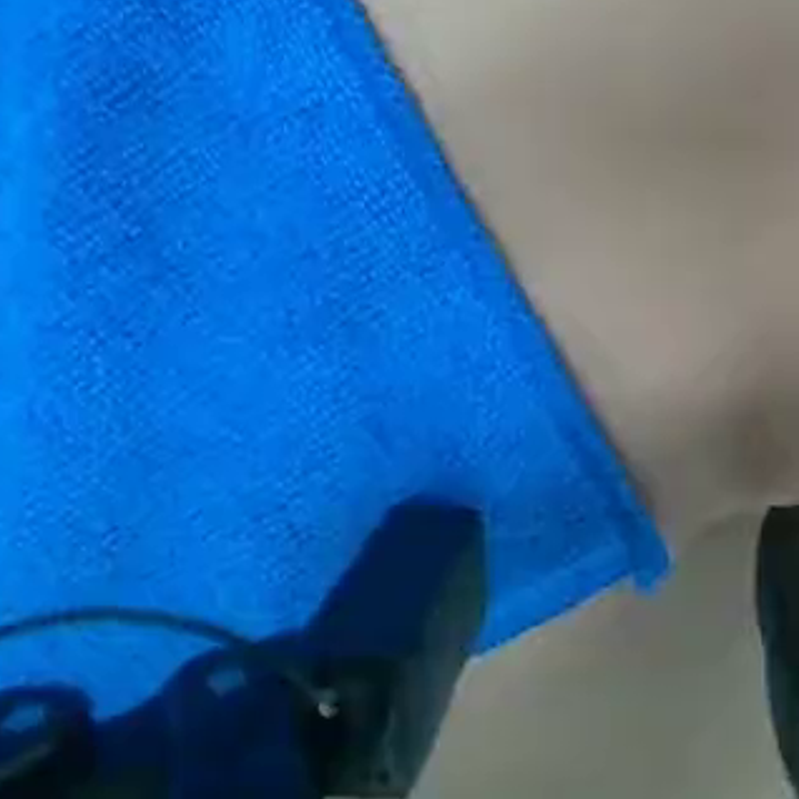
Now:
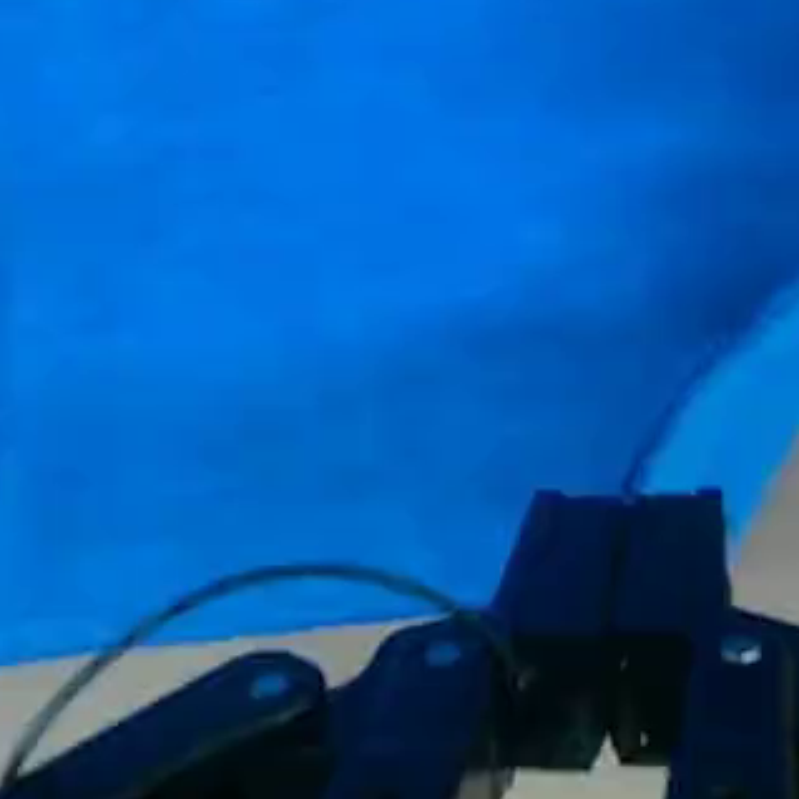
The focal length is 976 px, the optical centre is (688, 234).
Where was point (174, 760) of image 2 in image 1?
on the gripper
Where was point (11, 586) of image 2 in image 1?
out of view
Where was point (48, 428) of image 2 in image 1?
out of view
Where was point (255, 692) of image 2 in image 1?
on the gripper
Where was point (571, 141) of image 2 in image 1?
out of view
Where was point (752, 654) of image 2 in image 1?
on the gripper
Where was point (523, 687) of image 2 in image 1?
on the gripper
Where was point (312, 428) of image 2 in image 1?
out of view
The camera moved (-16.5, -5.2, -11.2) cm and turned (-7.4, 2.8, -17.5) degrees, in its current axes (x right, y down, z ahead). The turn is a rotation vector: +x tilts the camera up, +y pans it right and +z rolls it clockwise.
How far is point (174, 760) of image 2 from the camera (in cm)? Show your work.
Same point in image 1: it moves with the camera, so can't triangulate
Estimated depth: about 8.6 cm
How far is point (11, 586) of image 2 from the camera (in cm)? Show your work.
Same point in image 1: out of view, so can't triangulate
Estimated depth: about 31.1 cm
